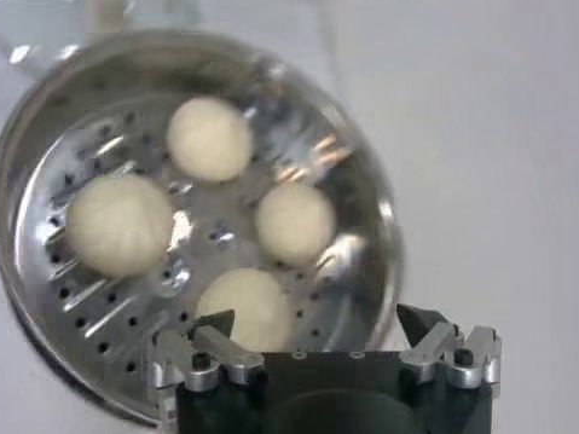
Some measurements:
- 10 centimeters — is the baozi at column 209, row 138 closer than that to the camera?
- No
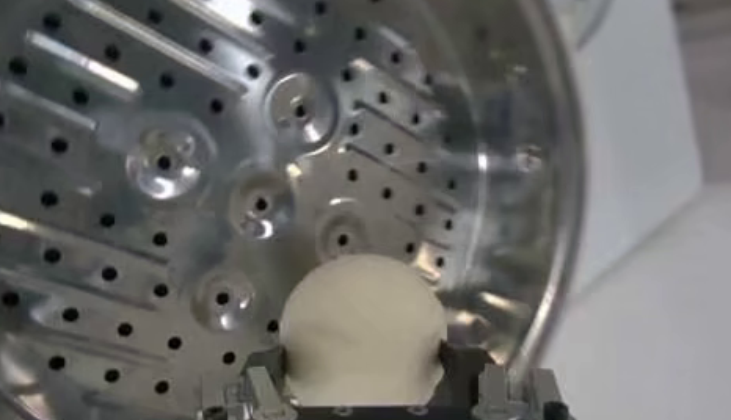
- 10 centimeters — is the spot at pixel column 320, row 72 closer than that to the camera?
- No
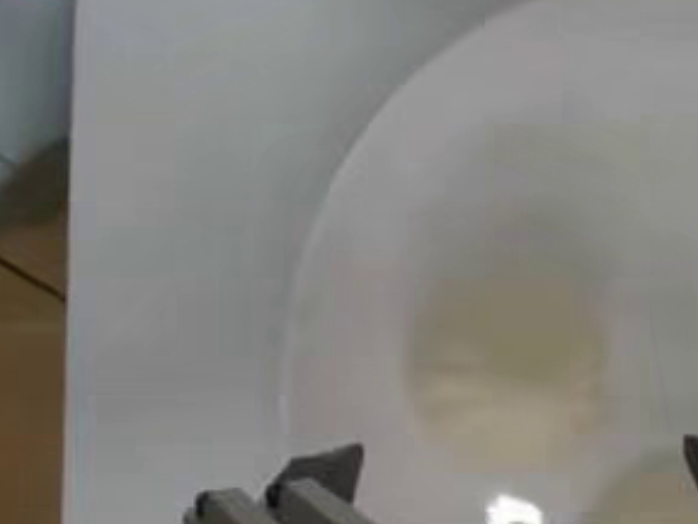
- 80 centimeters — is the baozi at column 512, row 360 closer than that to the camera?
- Yes
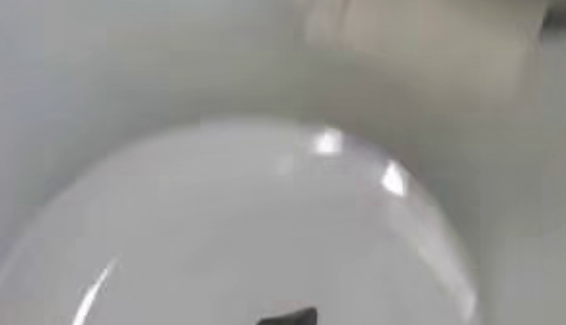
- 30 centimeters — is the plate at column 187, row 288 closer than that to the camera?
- No
